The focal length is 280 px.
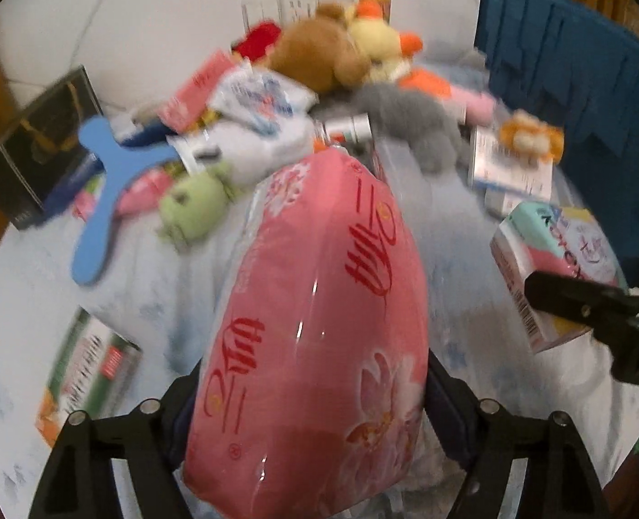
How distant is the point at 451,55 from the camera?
0.580 m

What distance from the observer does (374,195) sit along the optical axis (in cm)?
9.1

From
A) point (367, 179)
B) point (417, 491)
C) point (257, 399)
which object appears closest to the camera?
point (257, 399)

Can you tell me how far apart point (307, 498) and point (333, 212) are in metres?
0.079

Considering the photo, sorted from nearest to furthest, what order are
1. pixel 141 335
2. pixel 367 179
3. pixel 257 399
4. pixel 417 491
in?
pixel 257 399 < pixel 367 179 < pixel 417 491 < pixel 141 335

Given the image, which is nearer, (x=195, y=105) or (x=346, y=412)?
(x=346, y=412)

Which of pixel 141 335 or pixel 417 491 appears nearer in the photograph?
pixel 417 491

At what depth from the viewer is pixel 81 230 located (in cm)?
26.9

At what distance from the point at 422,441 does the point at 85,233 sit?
37.5 centimetres

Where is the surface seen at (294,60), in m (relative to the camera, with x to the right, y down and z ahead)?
(-0.028, -0.230, 0.262)

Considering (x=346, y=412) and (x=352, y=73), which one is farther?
(x=352, y=73)

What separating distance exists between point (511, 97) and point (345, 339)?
1.877 ft

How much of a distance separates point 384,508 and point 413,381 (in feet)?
0.444

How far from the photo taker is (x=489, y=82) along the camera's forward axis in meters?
0.431

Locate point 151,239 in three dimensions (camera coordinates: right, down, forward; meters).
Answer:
(-0.176, -0.024, 0.254)

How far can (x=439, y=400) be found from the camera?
79 millimetres

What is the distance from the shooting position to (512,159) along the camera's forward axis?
259 millimetres

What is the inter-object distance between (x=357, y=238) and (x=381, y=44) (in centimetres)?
34.5

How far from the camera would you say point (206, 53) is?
46.8 centimetres

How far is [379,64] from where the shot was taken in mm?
300

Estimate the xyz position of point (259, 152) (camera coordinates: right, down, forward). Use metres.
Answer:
(-0.058, -0.104, 0.252)

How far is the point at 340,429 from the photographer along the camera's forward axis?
6.2 cm

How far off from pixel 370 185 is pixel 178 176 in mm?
275
